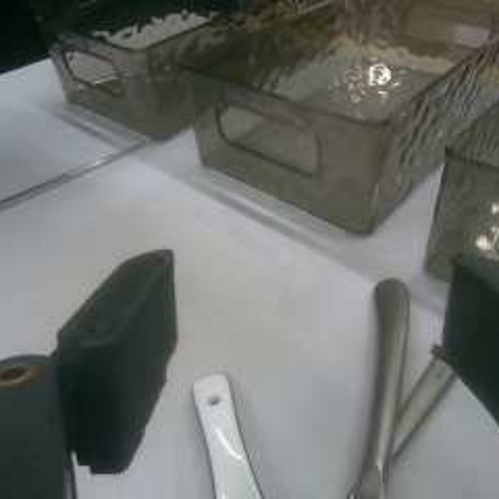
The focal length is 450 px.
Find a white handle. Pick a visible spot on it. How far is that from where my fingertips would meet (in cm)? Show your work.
Where the fingertips would meet: at (305, 276), depth ≈ 11.2 cm
White handle: at (217, 431), depth ≈ 18.8 cm
Ahead = object depth − fingertip depth = 18.8 − 11.2 = 7.6 cm
Right of the fingertips ≈ -3.1 cm
Down from the fingertips ≈ 6.9 cm
Distance = √(ahead² + right² + down²) = √(7.6² + (-3.1)² + 6.9²) = 10.7 cm
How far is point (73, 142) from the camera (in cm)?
38.6
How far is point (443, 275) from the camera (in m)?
0.246
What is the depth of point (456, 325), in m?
0.098
